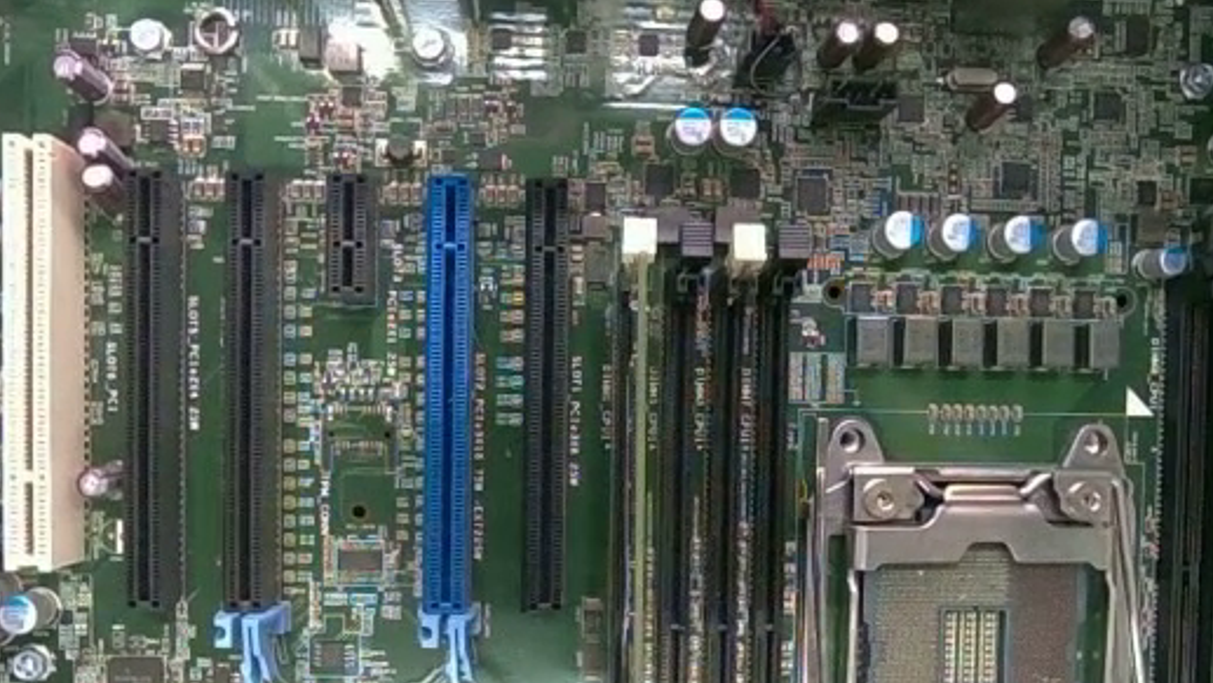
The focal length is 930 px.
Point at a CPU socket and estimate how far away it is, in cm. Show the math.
Pixel: (972, 674)
Opposite edges: (798, 640), (1141, 650)
Span in pixels = √((1141 − 798)² + (650 − 640)²) = 343 px
Actual span ≈ 7.9 cm
Distance = focal length × actual span / span in pixels = 930 × 7.9 / 343 = 21.4 cm
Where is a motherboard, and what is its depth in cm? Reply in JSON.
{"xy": [446, 372], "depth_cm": 19.4}
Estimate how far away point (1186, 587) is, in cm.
20.8
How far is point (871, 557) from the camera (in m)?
0.20
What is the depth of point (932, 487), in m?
0.20
